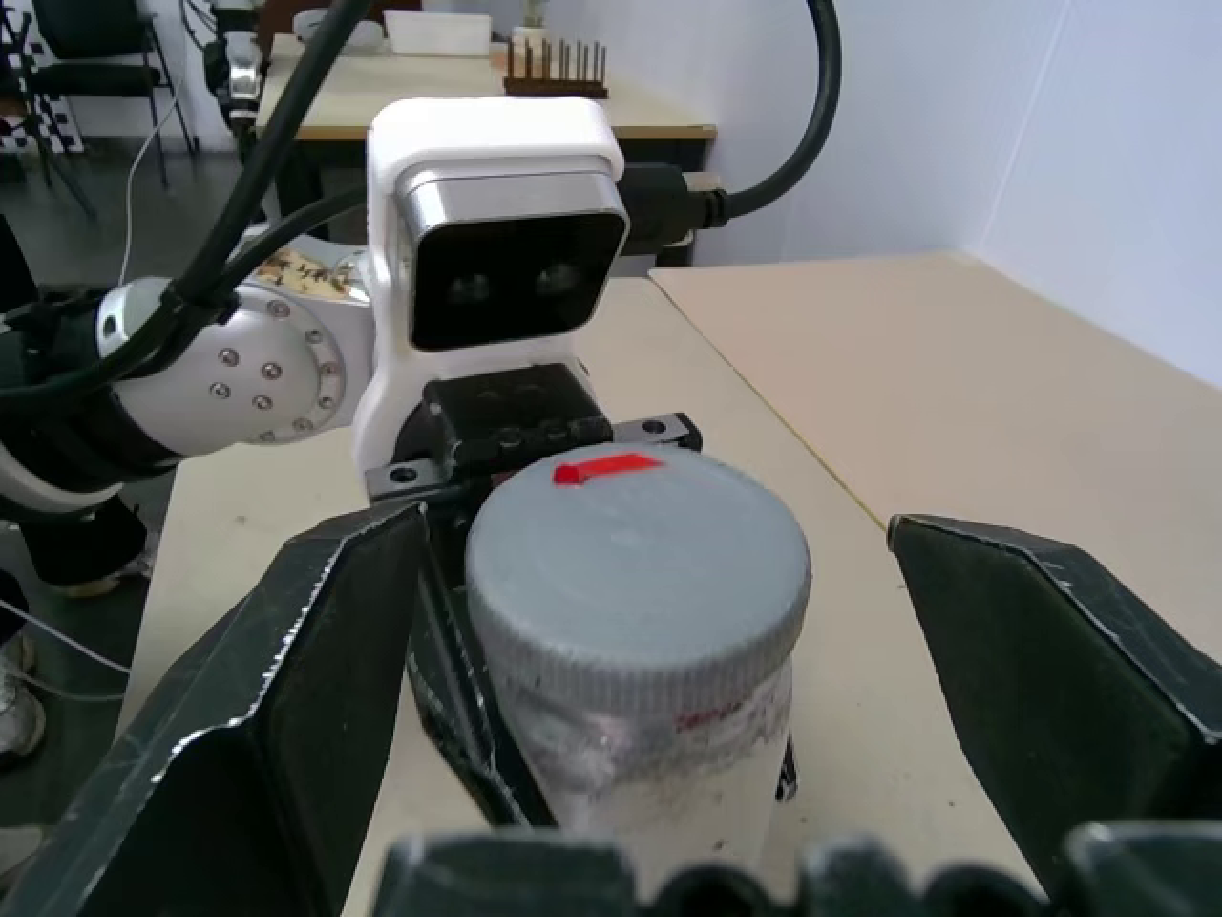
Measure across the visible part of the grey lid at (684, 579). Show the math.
Actual size ~ 4.4 cm
Edge pixels: (468, 579), (810, 579)
Size in the image = 810 - 468 = 342 px
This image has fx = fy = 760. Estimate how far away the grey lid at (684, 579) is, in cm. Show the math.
Distance = focal length * actual size / size in the image = 760 * 4.4 / 342 = 9.8 cm
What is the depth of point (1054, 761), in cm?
7.2
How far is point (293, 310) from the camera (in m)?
0.21
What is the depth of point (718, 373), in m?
0.58
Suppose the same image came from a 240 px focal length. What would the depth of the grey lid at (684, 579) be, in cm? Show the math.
Distance = focal length * actual size / size in the image = 240 * 4.4 / 342 = 3.1 cm
